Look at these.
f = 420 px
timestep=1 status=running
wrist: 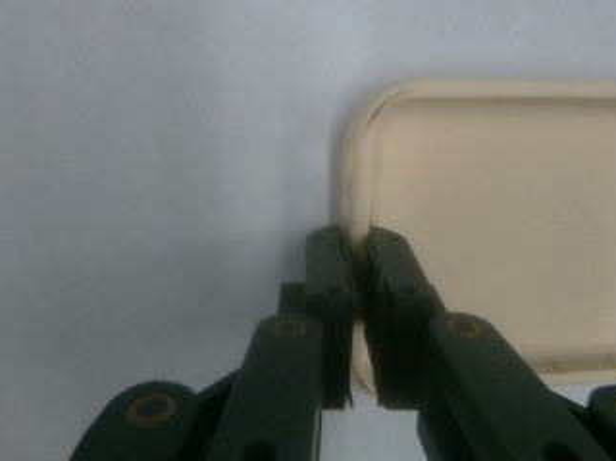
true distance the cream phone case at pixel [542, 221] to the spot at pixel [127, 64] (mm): 100
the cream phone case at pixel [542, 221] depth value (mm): 97
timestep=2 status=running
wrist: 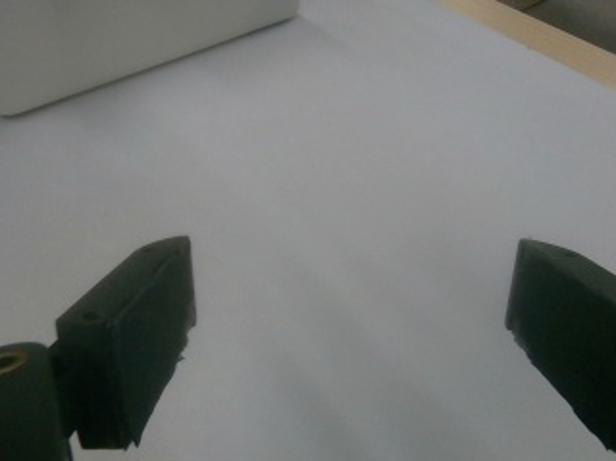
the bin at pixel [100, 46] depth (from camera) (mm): 289
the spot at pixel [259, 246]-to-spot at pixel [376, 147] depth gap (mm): 49
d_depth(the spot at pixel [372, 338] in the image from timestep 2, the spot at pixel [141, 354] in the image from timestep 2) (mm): 126
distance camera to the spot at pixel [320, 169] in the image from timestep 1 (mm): 104
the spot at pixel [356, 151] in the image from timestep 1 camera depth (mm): 91
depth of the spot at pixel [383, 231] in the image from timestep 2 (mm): 237
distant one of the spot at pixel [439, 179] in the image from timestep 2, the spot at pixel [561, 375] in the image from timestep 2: spot at pixel [439, 179] in the image from timestep 2
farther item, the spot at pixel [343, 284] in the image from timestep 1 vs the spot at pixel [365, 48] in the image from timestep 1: spot at pixel [365, 48] in the image from timestep 1
